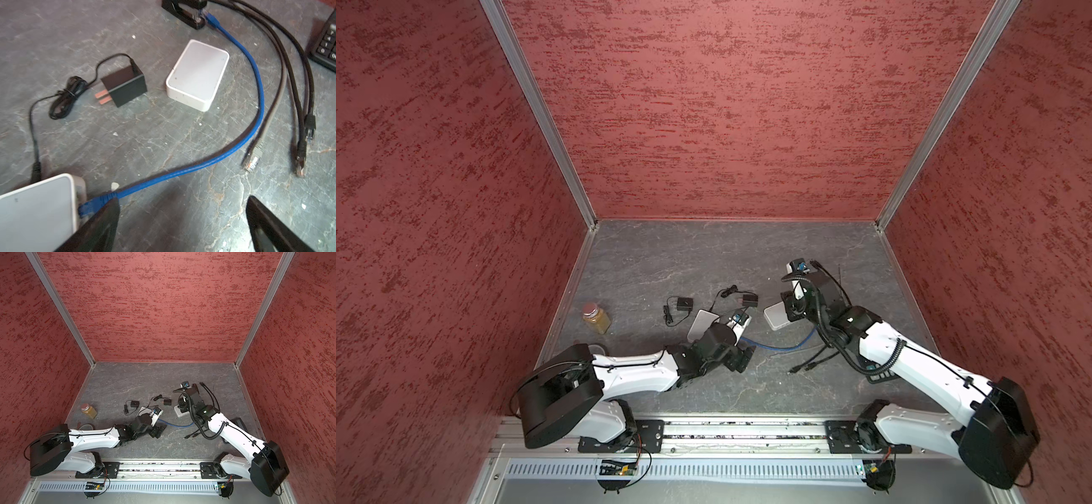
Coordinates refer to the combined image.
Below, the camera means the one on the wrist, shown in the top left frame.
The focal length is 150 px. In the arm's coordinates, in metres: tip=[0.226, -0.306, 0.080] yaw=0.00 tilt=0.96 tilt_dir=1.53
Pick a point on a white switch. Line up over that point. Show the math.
White switch: at (29, 215)
Where the gripper would land: (177, 206)
Offset right in the picture ≈ -0.131 m
Offset up in the picture ≈ -0.006 m
Picture right, in the arm's axes = (cos(yaw), sin(yaw)) = (cos(0.00), sin(0.00)) = (1.000, 0.000)
Picture up, in the arm's axes = (-sin(yaw), cos(yaw)) = (0.000, 1.000)
Move = offset right * picture right + offset up * picture up = -0.131 * (1.000, 0.000) + (-0.006) * (0.000, 1.000) = (-0.131, -0.006) m
Target = tip + move = (0.226, -0.306) + (-0.131, -0.006) = (0.095, -0.312) m
Length of the move = sqrt((-0.131)^2 + (-0.006)^2) = 0.131 m
Lined up to begin with (within 0.02 m)? 0.131 >= 0.02, so no
